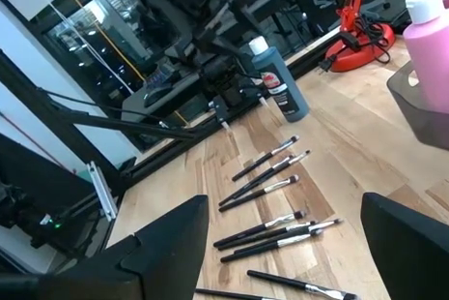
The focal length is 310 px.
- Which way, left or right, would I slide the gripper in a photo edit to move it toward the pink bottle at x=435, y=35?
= right
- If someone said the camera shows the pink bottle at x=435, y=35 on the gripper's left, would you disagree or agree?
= disagree
